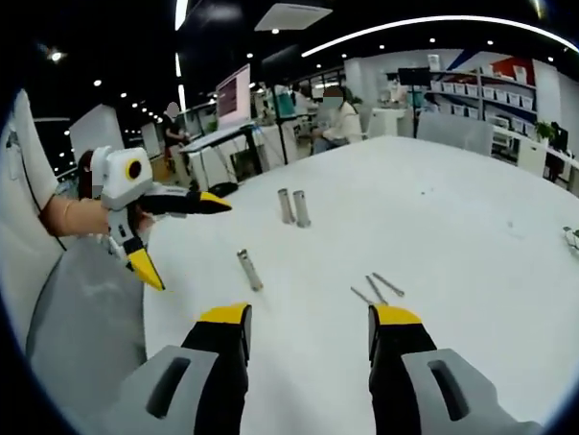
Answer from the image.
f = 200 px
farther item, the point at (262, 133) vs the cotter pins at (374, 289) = The point at (262, 133).
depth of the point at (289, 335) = 8 inches.
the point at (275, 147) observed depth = 84 inches.
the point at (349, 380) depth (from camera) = 5 inches.
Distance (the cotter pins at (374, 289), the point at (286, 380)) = 6 inches.
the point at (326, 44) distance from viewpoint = 145 inches.
